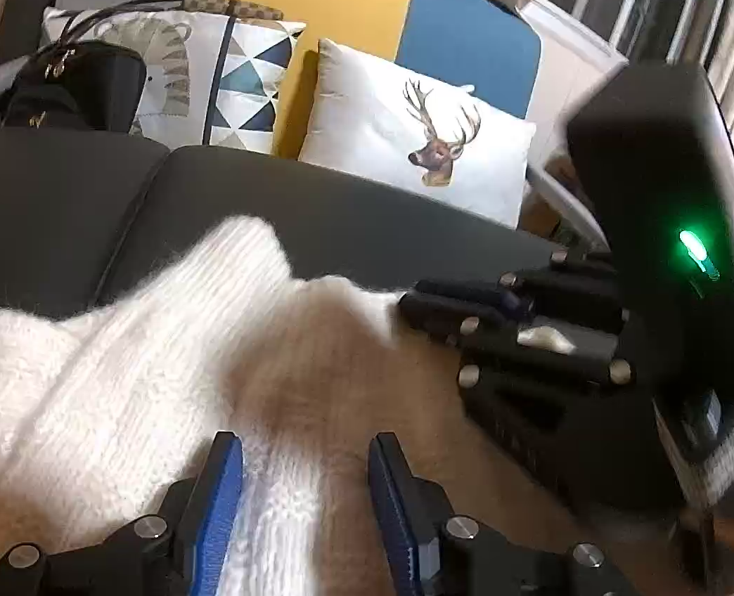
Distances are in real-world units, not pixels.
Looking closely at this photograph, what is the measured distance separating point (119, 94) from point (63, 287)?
520 mm

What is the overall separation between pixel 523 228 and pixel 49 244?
145.5 cm

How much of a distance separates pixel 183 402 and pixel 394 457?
0.065m

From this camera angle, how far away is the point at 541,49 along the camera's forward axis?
36.87 inches

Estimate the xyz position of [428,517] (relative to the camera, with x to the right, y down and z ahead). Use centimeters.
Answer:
(1.5, 4.7, 8.4)

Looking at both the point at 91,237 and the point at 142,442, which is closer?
the point at 142,442

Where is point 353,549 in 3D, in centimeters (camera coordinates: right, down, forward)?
(-0.2, 6.6, 10.1)

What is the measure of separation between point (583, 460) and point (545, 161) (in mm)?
1466

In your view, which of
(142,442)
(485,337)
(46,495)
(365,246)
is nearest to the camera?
(46,495)

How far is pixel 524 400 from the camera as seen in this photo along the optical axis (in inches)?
4.40

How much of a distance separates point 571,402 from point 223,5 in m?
0.851

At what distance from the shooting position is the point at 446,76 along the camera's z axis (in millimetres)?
871

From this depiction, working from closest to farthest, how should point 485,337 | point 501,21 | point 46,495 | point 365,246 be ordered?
point 46,495 → point 485,337 → point 365,246 → point 501,21

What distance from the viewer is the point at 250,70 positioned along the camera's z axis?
0.662 m

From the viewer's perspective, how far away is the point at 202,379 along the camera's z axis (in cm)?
12.9

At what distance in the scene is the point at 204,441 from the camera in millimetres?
114

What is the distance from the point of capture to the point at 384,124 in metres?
0.763

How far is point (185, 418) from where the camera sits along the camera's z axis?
116 mm

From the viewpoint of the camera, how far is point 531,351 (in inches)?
4.69

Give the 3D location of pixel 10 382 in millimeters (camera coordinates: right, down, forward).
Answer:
(-109, 24, 99)

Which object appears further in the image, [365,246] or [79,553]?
[365,246]

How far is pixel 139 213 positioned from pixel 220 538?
21.8 centimetres

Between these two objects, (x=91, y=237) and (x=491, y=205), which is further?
(x=491, y=205)
